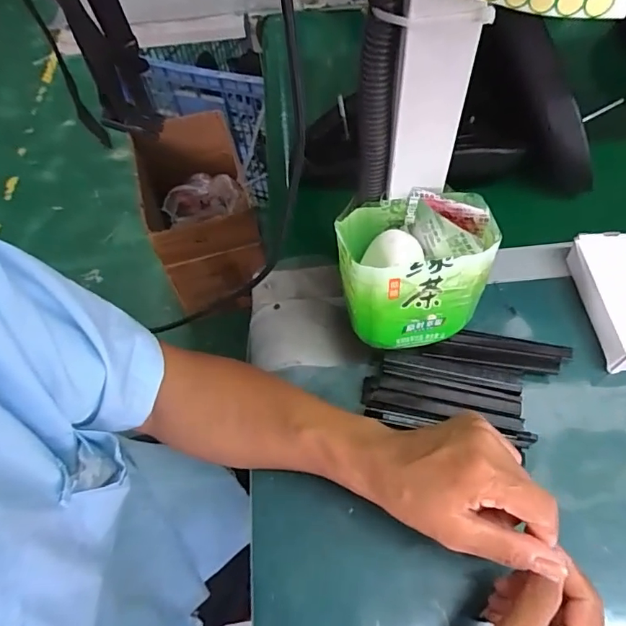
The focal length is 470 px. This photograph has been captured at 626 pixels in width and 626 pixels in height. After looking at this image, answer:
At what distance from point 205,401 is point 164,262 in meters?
0.837

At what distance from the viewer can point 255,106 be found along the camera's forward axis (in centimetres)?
133.2

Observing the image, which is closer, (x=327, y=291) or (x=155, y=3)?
(x=327, y=291)

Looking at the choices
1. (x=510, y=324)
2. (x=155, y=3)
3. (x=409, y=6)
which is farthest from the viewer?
(x=155, y=3)

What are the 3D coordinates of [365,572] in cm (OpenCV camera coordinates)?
(3.7, 18.4, 33.2)

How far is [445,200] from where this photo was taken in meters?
0.333

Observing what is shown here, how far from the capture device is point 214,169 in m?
1.342

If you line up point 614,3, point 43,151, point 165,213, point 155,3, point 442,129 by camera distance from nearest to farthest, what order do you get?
point 614,3, point 442,129, point 155,3, point 165,213, point 43,151

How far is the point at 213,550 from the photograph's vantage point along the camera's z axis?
1.570 ft

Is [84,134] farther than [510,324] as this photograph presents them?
Yes

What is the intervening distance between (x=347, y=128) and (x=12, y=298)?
0.393m

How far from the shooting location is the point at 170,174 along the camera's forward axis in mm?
1334

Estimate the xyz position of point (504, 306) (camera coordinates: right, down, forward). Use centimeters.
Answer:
(18.2, -0.7, 44.5)

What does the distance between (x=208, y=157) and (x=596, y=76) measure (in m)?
0.959

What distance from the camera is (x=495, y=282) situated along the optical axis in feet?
1.504

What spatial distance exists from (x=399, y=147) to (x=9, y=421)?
29.0 cm

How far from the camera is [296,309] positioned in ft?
1.483

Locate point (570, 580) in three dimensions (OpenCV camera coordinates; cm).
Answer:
(14.9, 15.5, 27.1)

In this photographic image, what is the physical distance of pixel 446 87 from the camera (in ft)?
0.924

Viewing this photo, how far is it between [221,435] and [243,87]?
1.188 metres

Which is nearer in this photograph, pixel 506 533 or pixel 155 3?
pixel 506 533

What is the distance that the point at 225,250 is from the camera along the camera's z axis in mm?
1137

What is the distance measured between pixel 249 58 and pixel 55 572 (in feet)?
7.751
